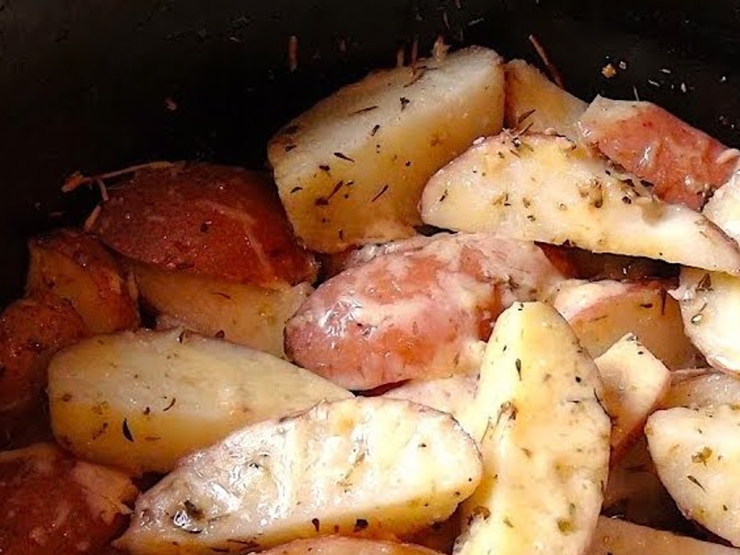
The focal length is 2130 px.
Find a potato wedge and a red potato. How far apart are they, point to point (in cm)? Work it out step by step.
Potato wedge: at (310, 481), depth ≈ 42.5 cm
Red potato: at (414, 308), depth ≈ 45.4 cm
Offset in the image plane ≈ 4.1 cm
Depth offset = 45.4 - 42.5 = 2.9 cm
Distance = √(offset in the image plane² + depth offset²) = √(4.1² + 2.9²) = 5.0 cm
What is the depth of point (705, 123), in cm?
50.6
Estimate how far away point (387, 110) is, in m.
0.487
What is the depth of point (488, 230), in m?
0.476
